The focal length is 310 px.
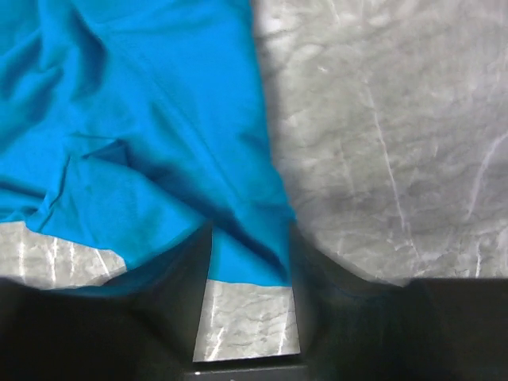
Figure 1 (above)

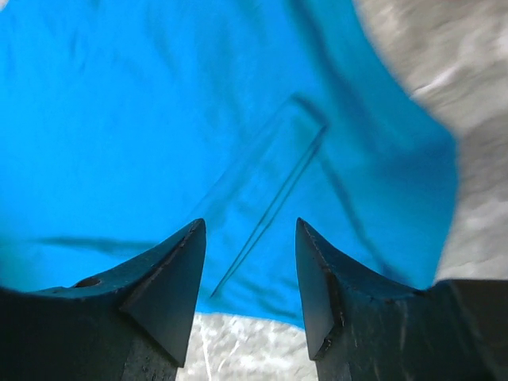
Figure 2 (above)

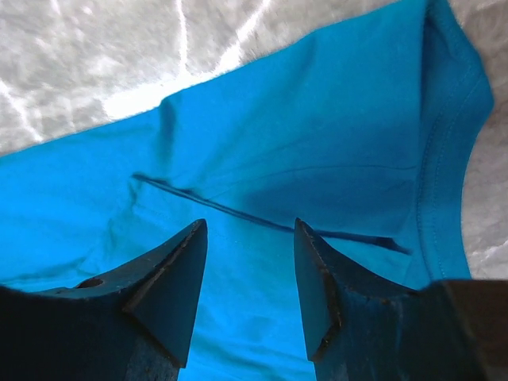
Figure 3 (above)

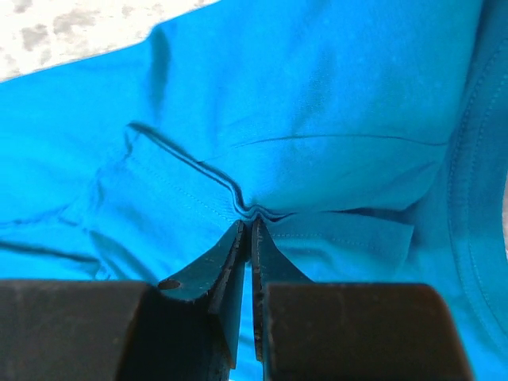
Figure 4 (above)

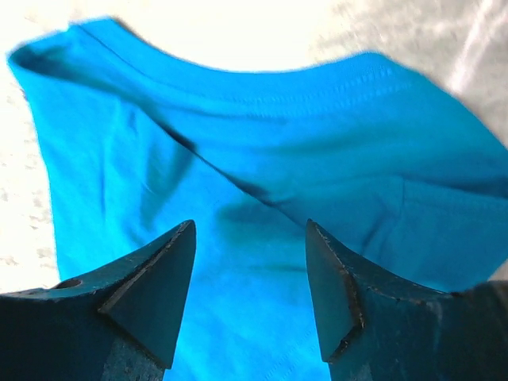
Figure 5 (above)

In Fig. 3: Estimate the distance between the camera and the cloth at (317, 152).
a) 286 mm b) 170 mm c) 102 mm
b) 170 mm
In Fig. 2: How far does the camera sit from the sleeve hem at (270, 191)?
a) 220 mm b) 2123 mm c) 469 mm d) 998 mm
a) 220 mm
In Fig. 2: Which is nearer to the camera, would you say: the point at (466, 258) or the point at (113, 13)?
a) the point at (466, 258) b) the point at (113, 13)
a) the point at (466, 258)
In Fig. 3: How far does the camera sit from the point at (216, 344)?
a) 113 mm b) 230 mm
b) 230 mm
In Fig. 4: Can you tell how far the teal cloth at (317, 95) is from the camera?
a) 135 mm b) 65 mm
a) 135 mm
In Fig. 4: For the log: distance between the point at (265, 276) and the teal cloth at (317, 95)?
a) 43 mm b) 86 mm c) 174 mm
b) 86 mm
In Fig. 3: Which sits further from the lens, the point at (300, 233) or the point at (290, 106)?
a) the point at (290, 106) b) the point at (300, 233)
a) the point at (290, 106)
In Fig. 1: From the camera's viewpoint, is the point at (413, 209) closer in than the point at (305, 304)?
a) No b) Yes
a) No
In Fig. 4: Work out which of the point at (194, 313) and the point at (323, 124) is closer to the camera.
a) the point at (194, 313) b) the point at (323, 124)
a) the point at (194, 313)
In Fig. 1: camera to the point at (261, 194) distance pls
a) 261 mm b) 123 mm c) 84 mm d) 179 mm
d) 179 mm
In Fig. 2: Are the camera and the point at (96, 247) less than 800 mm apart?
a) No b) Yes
b) Yes
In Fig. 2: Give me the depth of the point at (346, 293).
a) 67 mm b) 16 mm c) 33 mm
a) 67 mm
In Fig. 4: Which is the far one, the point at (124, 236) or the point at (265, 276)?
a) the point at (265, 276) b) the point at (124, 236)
b) the point at (124, 236)
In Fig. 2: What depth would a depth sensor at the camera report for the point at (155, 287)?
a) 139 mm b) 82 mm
b) 82 mm
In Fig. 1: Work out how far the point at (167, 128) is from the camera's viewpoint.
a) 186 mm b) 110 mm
a) 186 mm
